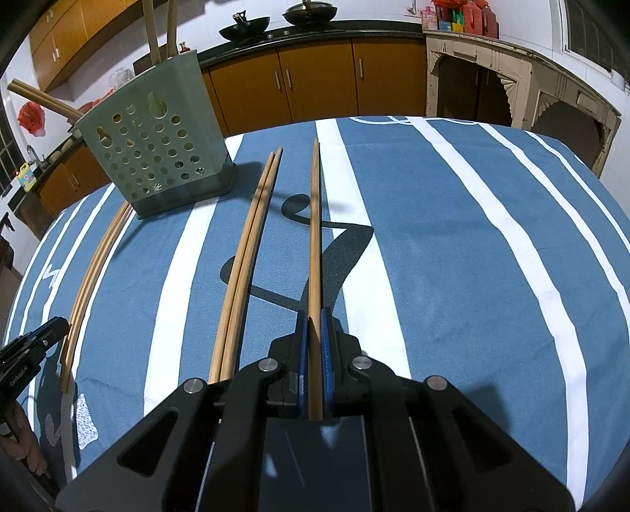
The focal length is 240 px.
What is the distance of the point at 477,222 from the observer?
0.522 feet

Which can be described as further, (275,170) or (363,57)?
(363,57)

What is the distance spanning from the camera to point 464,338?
11.0cm

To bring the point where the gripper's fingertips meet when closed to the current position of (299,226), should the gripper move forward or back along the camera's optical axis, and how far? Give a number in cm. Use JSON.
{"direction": "forward", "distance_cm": 5.0}

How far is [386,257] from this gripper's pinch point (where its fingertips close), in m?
0.061

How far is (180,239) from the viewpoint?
19.2 centimetres

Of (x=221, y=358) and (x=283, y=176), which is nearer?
(x=221, y=358)

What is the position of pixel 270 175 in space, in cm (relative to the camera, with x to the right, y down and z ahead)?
(-4.3, -7.7, 22.3)

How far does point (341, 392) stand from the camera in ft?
0.217

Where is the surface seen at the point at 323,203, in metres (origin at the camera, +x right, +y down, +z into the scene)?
(0.007, -0.042, 0.192)

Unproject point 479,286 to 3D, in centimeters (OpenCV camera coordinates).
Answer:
(10.4, 1.9, 12.7)

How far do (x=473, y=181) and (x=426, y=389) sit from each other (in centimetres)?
21.0

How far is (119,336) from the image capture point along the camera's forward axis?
0.137m

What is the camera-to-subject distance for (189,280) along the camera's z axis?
162 millimetres

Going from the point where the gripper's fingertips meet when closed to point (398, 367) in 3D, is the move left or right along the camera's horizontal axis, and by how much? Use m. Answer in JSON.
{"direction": "right", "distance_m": 0.041}

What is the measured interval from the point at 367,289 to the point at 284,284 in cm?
5.1

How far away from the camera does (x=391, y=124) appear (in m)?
0.279

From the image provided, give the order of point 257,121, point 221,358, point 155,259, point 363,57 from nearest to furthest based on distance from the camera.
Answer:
point 221,358
point 155,259
point 363,57
point 257,121

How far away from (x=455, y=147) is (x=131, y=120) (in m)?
0.338

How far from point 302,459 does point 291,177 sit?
0.221 meters

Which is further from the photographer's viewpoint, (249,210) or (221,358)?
(249,210)

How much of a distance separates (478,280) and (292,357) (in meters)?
0.124

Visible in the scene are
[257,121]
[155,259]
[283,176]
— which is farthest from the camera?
[257,121]

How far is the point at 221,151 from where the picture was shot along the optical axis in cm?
21.3

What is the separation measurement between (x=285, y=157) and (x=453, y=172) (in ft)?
0.580

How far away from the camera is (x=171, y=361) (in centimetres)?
12.3

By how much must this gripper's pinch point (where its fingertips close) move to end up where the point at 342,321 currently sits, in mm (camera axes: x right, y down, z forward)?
(14, 0, 0)
